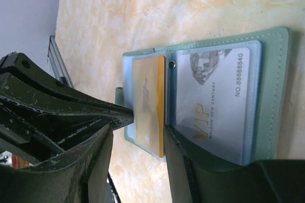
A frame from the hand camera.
Determine if the end effector, advanced 2.4 inches along its pointing direction, would still be short of the gold card at (146,106).
(A) No (B) Yes
Answer: A
Need the left-right offset of the wallet at (275,84) wrt the fingertips.
(A) left: 2.9 inches (B) right: 2.9 inches
Answer: B
